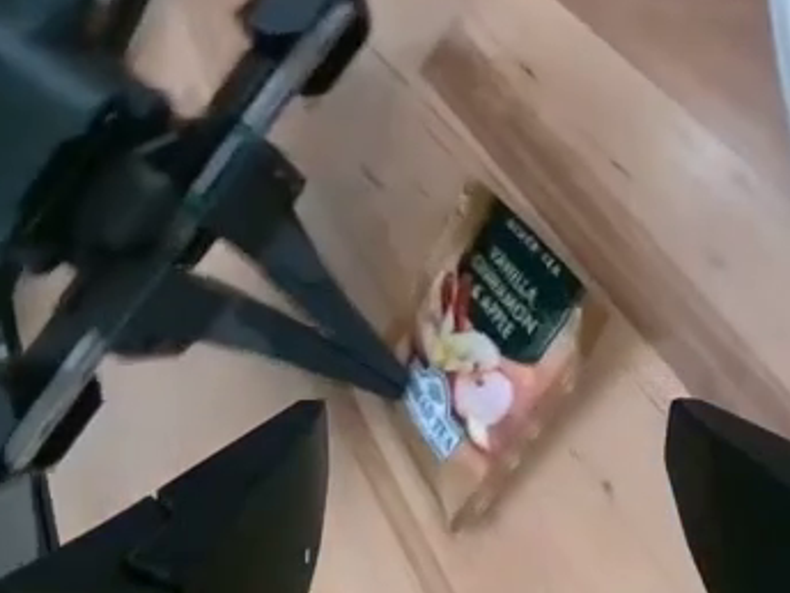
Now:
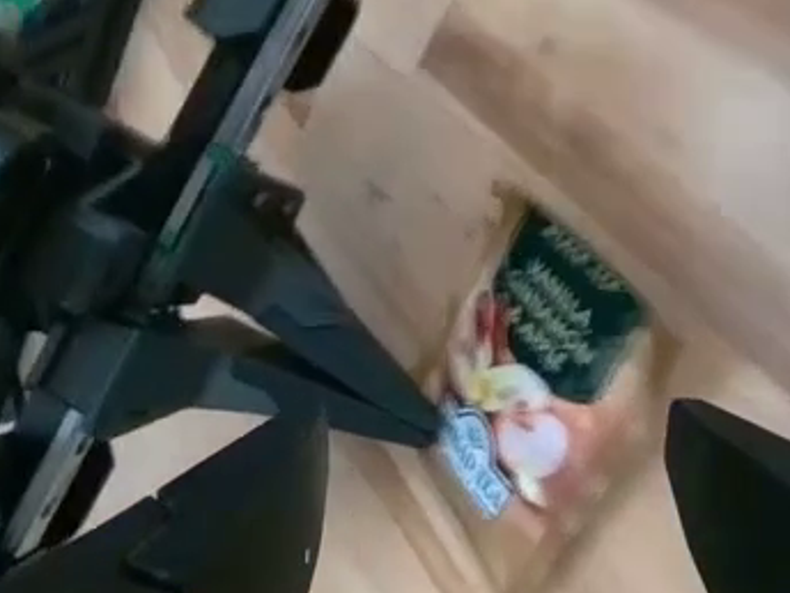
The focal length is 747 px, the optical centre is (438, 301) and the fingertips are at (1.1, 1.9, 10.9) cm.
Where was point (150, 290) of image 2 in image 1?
[174, 242]
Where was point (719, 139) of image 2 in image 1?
[657, 173]
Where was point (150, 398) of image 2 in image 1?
[163, 330]
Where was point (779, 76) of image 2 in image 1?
[708, 131]
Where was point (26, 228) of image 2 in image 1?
[84, 168]
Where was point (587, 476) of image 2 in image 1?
[525, 424]
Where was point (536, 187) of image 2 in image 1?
[502, 188]
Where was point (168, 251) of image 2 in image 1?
[193, 210]
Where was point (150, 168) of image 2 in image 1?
[184, 138]
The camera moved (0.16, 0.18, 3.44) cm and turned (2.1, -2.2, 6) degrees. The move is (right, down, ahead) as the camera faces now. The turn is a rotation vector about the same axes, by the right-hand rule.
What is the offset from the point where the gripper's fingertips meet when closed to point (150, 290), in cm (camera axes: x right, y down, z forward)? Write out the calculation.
In image 1: (174, 242)
Lens distortion: small
Without the rotation = (174, 242) rotated by (-2.1, 2.2, -6) degrees = (203, 296)
Disparity in x = 203 - 150 = 53 px
Pixels from centre = 203 - 438 = -235 px
Depth = (focal length * move right - pixels from centre * move ahead) / disparity = (747 * 0.16 - (-235) * 3.44) / 53 = (119.52 - (-808.4)) / 53 = 927.92 / 53 = 17.5 cm
Right of the camera = (x - centre x) * depth / focal length = (150 - 438) * 17.5 / 747 = -6.7 cm
Down from the camera = (y - centre y) * depth / focal length = (290 - 301) * 17.5 / 747 = -0.3 cm
From the fingertips = (right, down, depth) - fingertips = (-6.7, -0.3, 17.5) - (1.1, 1.9, 10.9) = (-7.8, -2.2, 6.6) cm
Between the fingers? no
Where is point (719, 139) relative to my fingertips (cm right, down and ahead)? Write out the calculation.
In image 1: (657, 173)
Lens distortion: small
Without the rotation = (657, 173) rotated by (-2.1, 2.2, -6) degrees = (674, 176)
Disparity in x = 674 - 719 = -45 px
Pixels from centre = 674 - 438 = 236 px
Depth = (focal length * move right - pixels from centre * move ahead) / disparity = (747 * 0.16 - 236 * 3.44) / (-45) = (119.52 - 811.84) / (-45) = -692.32 / (-45) = 15.4 cm
Right of the camera = (x - centre x) * depth / focal length = (719 - 438) * 15.4 / 747 = 5.8 cm
Down from the camera = (y - centre y) * depth / focal length = (139 - 301) * 15.4 / 747 = -3.3 cm
From the fingertips = (right, down, depth) - fingertips = (5.8, -3.3, 15.4) - (1.1, 1.9, 10.9) = (4.7, -5.2, 4.5) cm
Between the fingers? no
